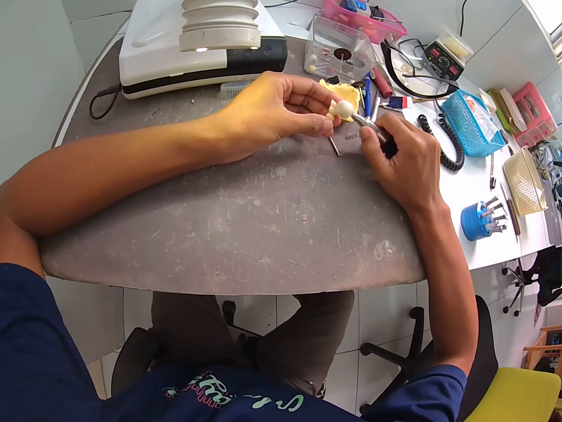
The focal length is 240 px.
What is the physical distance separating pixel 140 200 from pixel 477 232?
454mm

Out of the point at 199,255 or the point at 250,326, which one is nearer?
the point at 199,255

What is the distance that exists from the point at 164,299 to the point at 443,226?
1.714 ft

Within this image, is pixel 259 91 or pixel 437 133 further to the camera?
pixel 437 133

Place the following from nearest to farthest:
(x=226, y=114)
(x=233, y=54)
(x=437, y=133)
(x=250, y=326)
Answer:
1. (x=226, y=114)
2. (x=233, y=54)
3. (x=437, y=133)
4. (x=250, y=326)

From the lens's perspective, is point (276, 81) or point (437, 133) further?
point (437, 133)

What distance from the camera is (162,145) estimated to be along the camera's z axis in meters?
0.174

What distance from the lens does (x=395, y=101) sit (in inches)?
12.99

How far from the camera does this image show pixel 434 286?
252 mm

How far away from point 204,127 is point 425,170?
0.222 meters

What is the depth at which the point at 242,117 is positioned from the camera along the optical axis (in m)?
0.189

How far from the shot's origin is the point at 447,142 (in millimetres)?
370

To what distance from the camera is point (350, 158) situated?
28.1 cm

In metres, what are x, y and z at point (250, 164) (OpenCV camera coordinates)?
(-0.031, -0.048, 0.246)

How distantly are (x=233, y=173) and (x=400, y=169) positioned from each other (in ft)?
0.572

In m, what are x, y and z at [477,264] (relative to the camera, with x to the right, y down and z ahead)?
(0.329, 0.087, 0.299)

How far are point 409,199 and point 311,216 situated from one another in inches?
4.58

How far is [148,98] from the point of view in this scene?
236mm

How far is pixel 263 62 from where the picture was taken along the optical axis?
24.0cm

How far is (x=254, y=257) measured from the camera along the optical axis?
0.219 meters

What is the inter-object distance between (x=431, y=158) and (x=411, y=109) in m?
0.201

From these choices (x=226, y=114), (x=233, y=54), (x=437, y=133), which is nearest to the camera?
(x=226, y=114)

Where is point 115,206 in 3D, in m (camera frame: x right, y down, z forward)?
(-0.161, -0.005, 0.197)
